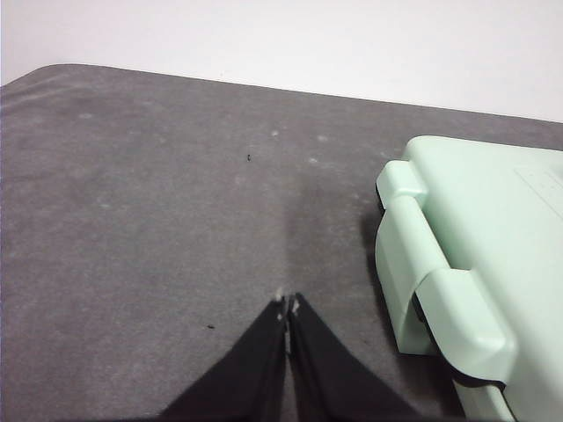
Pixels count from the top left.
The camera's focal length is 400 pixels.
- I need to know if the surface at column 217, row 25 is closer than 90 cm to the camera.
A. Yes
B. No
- A.
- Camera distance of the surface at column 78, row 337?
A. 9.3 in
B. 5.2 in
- A.
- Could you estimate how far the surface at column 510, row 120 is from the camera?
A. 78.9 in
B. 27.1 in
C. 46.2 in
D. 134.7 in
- B.
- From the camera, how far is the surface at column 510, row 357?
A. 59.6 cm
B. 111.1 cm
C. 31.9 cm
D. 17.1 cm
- D.
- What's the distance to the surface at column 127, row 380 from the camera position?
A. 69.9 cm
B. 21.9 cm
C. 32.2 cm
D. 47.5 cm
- B.
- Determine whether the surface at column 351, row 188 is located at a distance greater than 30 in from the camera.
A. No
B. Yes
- A.
